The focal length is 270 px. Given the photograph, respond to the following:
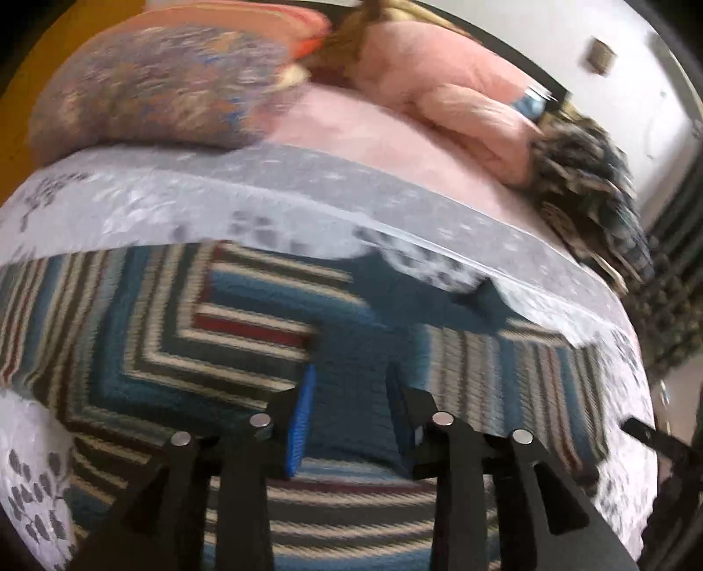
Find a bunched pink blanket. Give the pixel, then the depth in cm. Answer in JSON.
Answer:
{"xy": [439, 83], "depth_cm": 54.8}

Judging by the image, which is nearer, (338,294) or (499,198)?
(338,294)

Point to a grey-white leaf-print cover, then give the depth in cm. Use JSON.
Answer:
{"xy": [132, 197], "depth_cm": 22.7}

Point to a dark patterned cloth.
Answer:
(584, 184)

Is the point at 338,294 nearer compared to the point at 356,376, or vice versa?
the point at 356,376

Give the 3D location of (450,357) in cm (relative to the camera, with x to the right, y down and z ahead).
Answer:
(8.2, 4.8, 20.9)

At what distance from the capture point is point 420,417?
0.080 m

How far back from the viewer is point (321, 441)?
6.17 inches

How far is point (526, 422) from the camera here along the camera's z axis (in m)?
0.195

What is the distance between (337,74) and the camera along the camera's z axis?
2.374 ft

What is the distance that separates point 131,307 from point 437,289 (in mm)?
282

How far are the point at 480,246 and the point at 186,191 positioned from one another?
403 mm

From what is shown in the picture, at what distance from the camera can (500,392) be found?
20.7cm

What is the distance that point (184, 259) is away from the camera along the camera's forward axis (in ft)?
0.651

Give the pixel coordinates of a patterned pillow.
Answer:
[149, 88]

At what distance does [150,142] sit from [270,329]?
0.385 m

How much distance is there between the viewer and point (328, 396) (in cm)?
17.6

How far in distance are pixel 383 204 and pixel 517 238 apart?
275mm

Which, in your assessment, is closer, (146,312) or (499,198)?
(146,312)

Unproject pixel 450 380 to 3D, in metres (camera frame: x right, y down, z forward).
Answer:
(0.080, 0.066, 0.202)

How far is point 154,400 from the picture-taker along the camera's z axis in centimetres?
13.1
